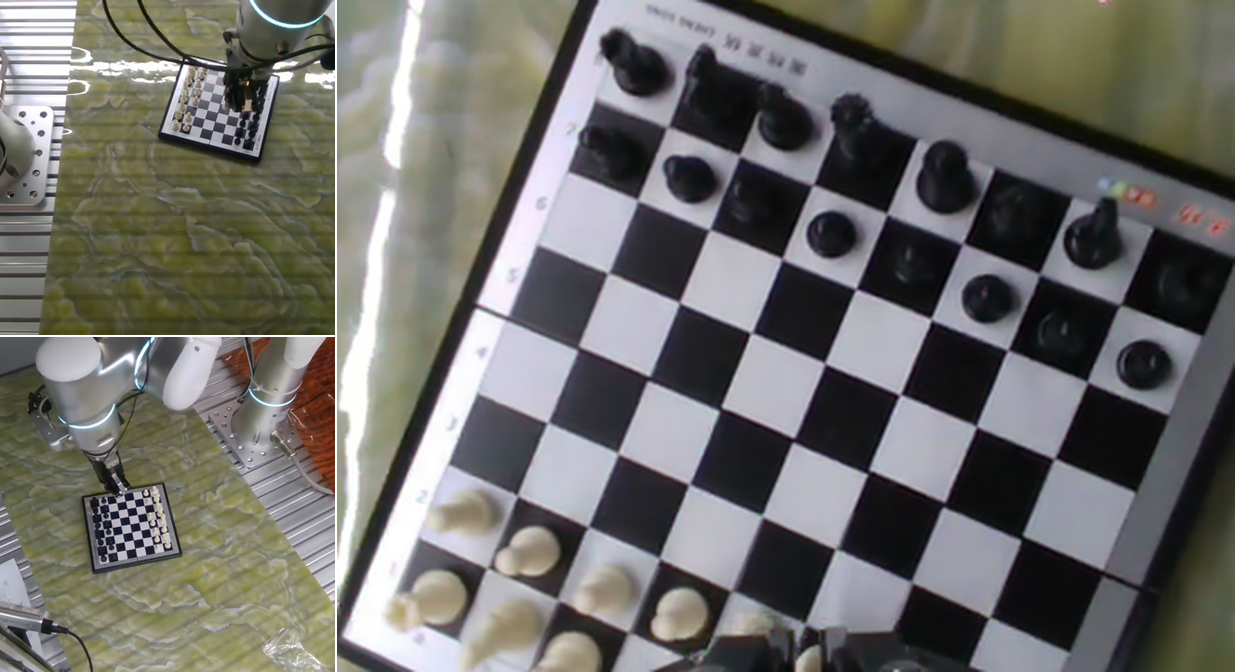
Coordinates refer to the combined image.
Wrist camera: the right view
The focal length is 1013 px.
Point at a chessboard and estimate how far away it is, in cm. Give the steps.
Position in the image: (841, 401)
Opposite edges: (467, 292), (1166, 573)
Size in pixels = √((1166 − 467)² + (573 − 292)²) = 753 px
Real size ≈ 20.8 cm
Distance from the camera = focal length × real size ÷ size in pixels = 1013 × 20.8 ÷ 753 = 28.0 cm
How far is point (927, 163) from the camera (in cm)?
25.5
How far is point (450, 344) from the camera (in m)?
0.292
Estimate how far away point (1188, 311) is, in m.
0.267
